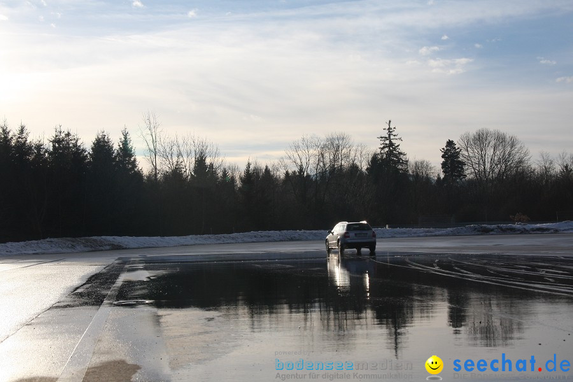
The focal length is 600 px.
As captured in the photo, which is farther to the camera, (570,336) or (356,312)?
(356,312)

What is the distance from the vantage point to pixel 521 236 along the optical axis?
170 ft

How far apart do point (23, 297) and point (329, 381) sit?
37.1ft

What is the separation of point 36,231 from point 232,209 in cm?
2621

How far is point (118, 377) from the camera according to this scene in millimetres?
6785

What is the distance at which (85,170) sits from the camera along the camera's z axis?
65.8 metres

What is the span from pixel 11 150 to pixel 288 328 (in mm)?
59184

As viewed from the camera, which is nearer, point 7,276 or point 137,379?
point 137,379

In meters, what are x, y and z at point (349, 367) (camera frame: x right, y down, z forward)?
(0.73, 2.04, 7.02)

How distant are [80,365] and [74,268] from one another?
19.4 meters

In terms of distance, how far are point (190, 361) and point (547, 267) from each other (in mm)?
16582

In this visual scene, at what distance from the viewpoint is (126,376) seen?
6.81m

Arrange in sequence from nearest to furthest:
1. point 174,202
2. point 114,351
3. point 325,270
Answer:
point 114,351 < point 325,270 < point 174,202

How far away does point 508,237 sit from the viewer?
163ft

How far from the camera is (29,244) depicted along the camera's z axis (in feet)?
149

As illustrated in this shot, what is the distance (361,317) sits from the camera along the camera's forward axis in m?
10.5

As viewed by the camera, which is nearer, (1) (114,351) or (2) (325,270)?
(1) (114,351)

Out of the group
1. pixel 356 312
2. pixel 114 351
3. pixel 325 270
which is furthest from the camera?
pixel 325 270

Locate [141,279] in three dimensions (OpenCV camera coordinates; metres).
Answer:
(-4.66, 2.84, 19.44)

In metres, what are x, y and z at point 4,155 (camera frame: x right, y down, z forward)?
(-27.98, -3.57, 60.03)

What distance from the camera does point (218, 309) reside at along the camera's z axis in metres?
12.1

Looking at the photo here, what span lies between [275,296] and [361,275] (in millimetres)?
5606

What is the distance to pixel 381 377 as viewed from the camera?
6500 mm
